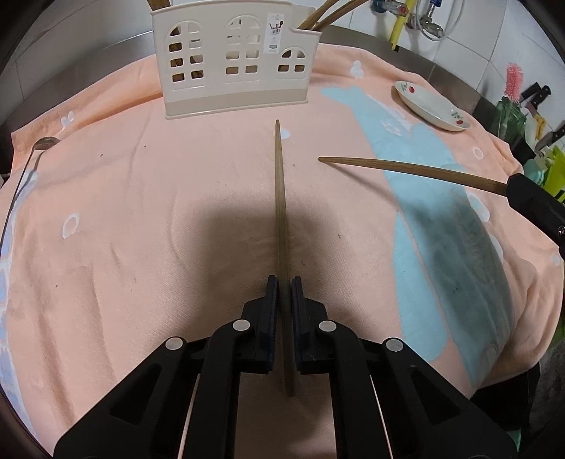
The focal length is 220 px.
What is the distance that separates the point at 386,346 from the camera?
6.1 cm

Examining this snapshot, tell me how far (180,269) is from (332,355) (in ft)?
0.333

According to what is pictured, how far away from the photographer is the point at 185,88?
7.50 inches

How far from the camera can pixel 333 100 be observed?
11.24 inches

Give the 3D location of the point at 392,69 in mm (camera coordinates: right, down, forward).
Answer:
(239, -353, 342)

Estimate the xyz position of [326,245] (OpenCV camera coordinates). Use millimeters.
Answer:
(28, 12, 145)

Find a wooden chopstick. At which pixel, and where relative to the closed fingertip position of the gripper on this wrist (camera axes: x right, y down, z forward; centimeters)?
(280, 198), offset (-0.3, -5.7, 3.2)

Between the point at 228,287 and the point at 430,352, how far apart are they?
14.5 centimetres

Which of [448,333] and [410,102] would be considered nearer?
[448,333]

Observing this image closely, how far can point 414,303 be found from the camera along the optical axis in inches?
5.04

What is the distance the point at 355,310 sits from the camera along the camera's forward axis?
123mm

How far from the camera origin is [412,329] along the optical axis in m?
0.117

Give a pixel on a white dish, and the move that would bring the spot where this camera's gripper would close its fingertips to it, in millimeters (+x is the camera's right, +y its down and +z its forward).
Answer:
(431, 109), offset (330, -300, 221)

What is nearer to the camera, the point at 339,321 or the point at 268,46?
the point at 339,321

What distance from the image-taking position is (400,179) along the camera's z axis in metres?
0.198

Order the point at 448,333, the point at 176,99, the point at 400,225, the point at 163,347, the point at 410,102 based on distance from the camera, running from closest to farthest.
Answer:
the point at 163,347 → the point at 448,333 → the point at 400,225 → the point at 176,99 → the point at 410,102

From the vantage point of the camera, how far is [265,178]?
0.566 feet

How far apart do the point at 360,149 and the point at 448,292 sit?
169mm

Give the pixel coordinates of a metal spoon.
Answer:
[21, 177]

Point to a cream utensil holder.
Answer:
(233, 67)

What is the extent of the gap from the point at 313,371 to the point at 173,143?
0.221 meters
